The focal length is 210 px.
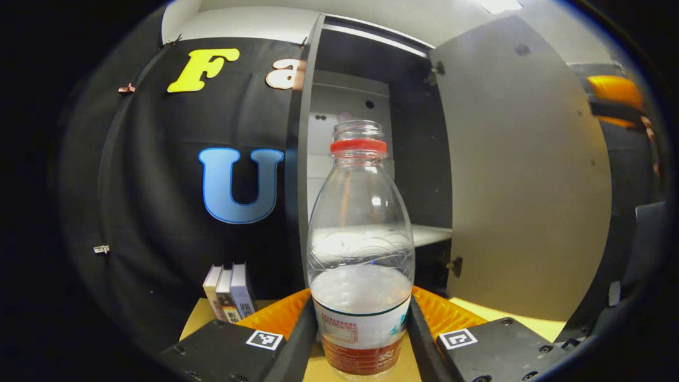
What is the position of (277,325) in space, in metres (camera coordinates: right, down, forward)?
(-0.037, 0.084, 0.087)

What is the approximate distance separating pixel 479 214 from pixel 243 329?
1.481 ft

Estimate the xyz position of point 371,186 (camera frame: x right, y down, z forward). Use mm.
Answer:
(16, -3, 100)

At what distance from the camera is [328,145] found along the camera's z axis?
24.55 inches

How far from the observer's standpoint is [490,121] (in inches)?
12.31

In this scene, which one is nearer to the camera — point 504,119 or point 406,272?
point 406,272

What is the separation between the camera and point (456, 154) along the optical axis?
415 mm

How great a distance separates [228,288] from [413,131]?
0.678m

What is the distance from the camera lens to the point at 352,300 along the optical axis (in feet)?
0.294

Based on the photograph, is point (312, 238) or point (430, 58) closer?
point (312, 238)

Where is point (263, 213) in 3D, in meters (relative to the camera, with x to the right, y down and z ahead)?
(-0.274, 0.091, 0.689)

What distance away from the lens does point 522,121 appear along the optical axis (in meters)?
0.242

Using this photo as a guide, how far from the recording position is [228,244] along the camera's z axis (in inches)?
24.83

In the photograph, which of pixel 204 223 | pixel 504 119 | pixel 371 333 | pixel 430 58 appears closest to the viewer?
pixel 371 333

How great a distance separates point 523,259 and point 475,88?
42.9cm

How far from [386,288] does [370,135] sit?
0.299 ft

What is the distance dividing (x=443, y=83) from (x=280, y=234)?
29.89 inches

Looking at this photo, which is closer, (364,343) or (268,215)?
(364,343)

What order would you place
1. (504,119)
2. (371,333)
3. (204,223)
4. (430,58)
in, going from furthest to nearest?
(204,223) > (430,58) > (504,119) > (371,333)

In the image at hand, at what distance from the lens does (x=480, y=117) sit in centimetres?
33.6

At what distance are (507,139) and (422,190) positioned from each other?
305 millimetres

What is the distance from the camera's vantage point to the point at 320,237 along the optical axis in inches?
3.99

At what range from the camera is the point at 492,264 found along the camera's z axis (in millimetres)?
312
